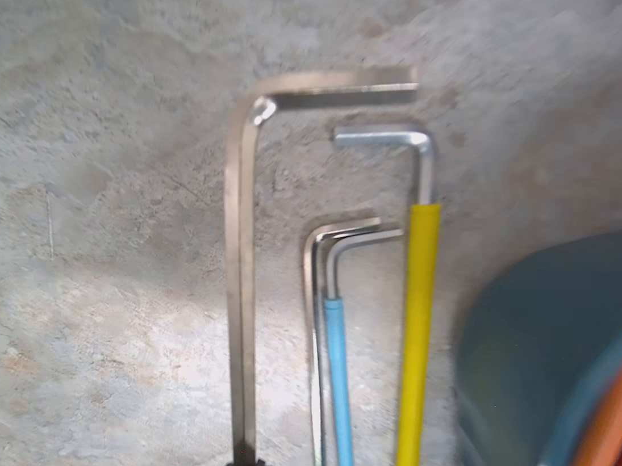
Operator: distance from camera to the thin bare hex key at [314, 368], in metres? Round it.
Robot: 0.15 metres
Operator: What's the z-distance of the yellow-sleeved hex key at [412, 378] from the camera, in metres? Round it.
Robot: 0.15 metres
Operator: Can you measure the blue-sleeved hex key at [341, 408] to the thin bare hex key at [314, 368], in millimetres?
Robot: 18 millimetres
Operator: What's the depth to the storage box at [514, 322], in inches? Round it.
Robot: 5 inches
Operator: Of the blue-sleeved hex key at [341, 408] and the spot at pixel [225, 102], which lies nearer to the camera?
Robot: the spot at pixel [225, 102]
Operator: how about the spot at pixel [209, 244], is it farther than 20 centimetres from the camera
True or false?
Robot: false
